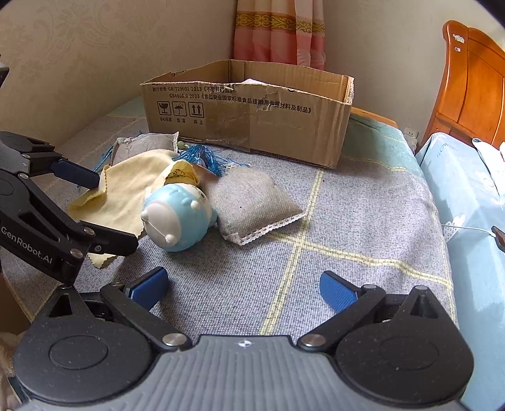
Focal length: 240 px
**Question:** To bring the blue-and-white plush toy to the cardboard box located at (295, 116), should the robot move it toward the left or the right side of the image?
**Answer:** right

**Question:** Based on the image, is the blue-and-white plush toy less than 0.09 meters across? True or false?
**Answer:** true

**Question:** The yellow cloth located at (114, 204) is where the cardboard box located at (295, 116) has to end up. Which way does it move, left or right?
**Answer:** left

**Question:** If the robot picked up the cardboard box located at (295, 116) and set it down at the blue-and-white plush toy, would the object move farther from the camera or closer to the camera?
**Answer:** closer

**Question:** From what you can see on screen, is the cardboard box located at (295, 116) up or down from the blue-and-white plush toy?
**Answer:** up

**Question:** To get to the cardboard box located at (295, 116), does the yellow cloth located at (114, 204) need to travel up or down in the frame?
**Answer:** up

